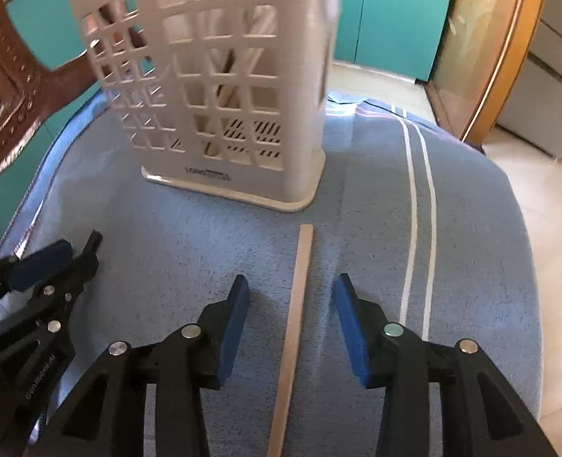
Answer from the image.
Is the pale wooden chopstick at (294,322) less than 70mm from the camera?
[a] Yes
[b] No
b
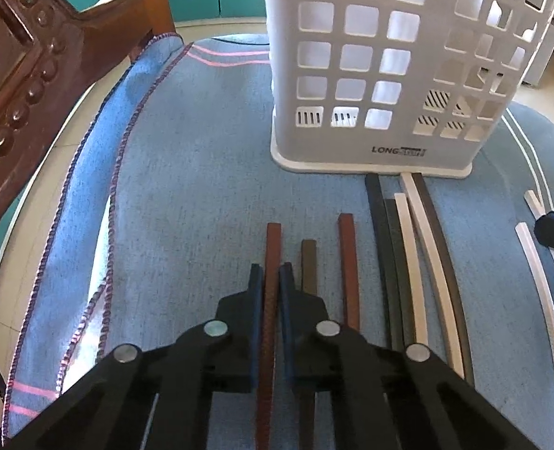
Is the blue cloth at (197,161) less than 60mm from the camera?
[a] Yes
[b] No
b
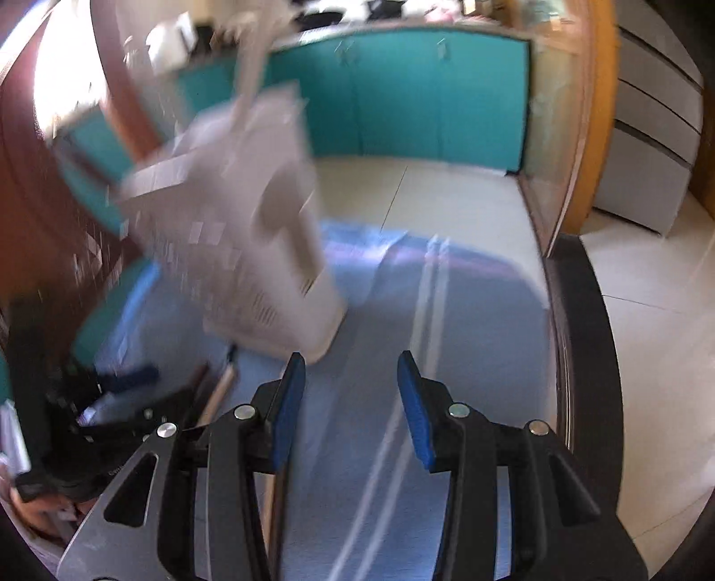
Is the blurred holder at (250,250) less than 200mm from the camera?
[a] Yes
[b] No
a
